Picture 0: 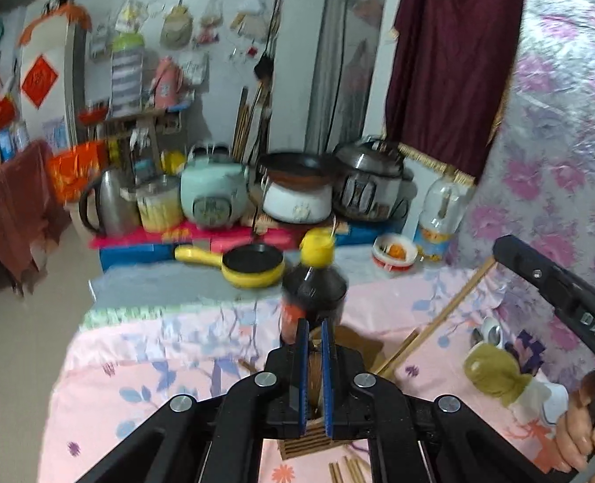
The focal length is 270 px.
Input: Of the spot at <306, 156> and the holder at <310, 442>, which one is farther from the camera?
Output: The spot at <306, 156>
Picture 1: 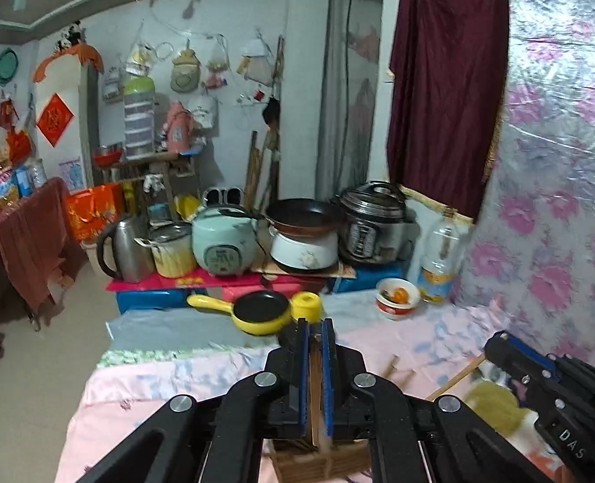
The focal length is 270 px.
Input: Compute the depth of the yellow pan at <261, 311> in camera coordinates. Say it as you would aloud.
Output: Twenty-six inches
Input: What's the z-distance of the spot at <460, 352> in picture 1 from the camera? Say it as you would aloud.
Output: Twenty inches
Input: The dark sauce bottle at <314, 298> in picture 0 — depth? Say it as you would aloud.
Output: Eleven inches
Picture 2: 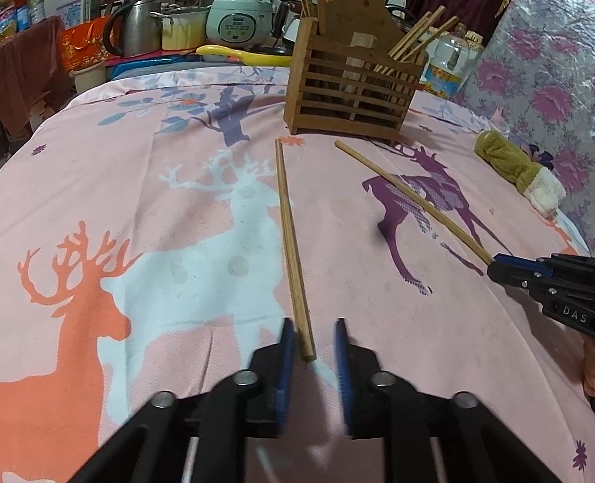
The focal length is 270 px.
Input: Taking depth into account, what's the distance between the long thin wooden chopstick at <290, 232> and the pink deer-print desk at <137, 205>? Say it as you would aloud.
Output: Four inches
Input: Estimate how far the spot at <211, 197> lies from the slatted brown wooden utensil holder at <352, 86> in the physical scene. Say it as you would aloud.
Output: Eight inches
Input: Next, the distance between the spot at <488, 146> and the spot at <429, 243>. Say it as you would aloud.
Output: Thirteen inches
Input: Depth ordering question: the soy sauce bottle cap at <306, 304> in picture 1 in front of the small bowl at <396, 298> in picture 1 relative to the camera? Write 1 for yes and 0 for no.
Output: 1
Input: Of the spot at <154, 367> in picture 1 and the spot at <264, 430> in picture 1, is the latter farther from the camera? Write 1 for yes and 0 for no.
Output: 0
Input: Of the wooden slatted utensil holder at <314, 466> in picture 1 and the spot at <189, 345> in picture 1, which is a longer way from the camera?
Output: The spot at <189, 345> in picture 1
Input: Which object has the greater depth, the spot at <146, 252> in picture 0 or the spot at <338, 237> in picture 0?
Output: The spot at <338, 237> in picture 0
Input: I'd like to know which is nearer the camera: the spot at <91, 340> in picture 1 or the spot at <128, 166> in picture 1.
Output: The spot at <91, 340> in picture 1
